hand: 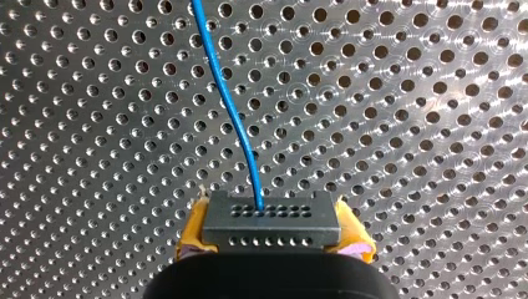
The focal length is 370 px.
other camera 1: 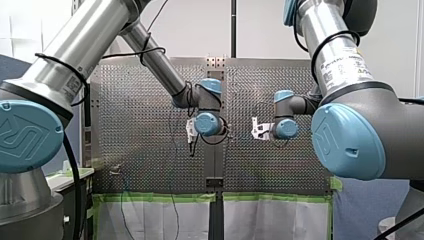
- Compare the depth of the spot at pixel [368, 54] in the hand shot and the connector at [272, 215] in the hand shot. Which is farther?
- Of the pair the spot at pixel [368, 54] in the hand shot and the connector at [272, 215] in the hand shot, the one farther out is the spot at pixel [368, 54] in the hand shot.
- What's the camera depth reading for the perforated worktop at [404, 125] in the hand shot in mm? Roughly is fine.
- The range from the camera to the perforated worktop at [404, 125] in the hand shot is 256 mm.
